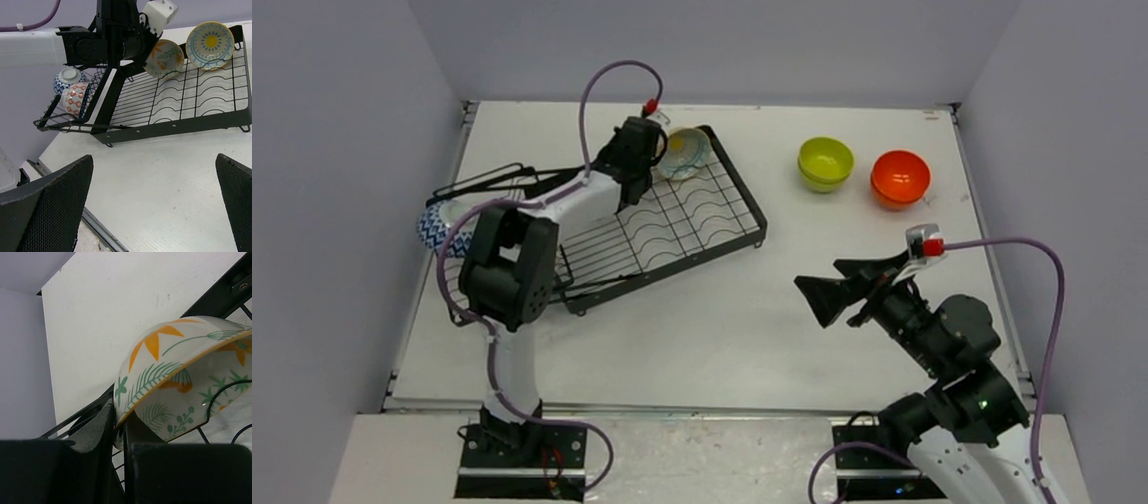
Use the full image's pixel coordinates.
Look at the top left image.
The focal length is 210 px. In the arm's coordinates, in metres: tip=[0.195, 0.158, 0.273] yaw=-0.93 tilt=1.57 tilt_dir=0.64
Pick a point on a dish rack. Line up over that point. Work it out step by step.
Dish rack: pixel (178, 124)
Where the gripper would land: (235, 233)
Offset right in the picture: about -0.057 m
Offset up in the picture: about 0.210 m
Picture right, in the arm's axes = (cos(yaw), sin(yaw)) = (cos(-0.93), sin(-0.93)) = (0.598, -0.802)
Picture up, in the arm's axes = (-sin(yaw), cos(yaw)) = (0.802, 0.598)
Move = offset right * picture right + offset up * picture up = -0.057 * (0.598, -0.802) + 0.210 * (0.802, 0.598) = (0.134, 0.171) m
New position = tip + move = (0.195, 0.158) + (0.134, 0.171) = (0.329, 0.329) m
Length of the move = sqrt(0.134^2 + 0.171^2) = 0.217 m
Lined up to begin with (within 0.02 m)? 0.217 >= 0.02, so no
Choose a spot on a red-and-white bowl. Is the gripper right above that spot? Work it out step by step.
Red-and-white bowl: pixel (77, 100)
Where the gripper would land: (235, 233)
Offset right in the picture: about -0.274 m
Offset up in the picture: about 0.299 m
Picture right, in the arm's axes = (cos(yaw), sin(yaw)) = (cos(-0.93), sin(-0.93)) = (0.598, -0.802)
Picture up, in the arm's axes = (-sin(yaw), cos(yaw)) = (0.802, 0.598)
Move = offset right * picture right + offset up * picture up = -0.274 * (0.598, -0.802) + 0.299 * (0.802, 0.598) = (0.076, 0.399) m
New position = tip + move = (0.195, 0.158) + (0.076, 0.399) = (0.271, 0.557) m
Length of the move = sqrt(0.076^2 + 0.399^2) = 0.406 m
Lined up (within 0.02 m)? 0.406 >= 0.02, so no
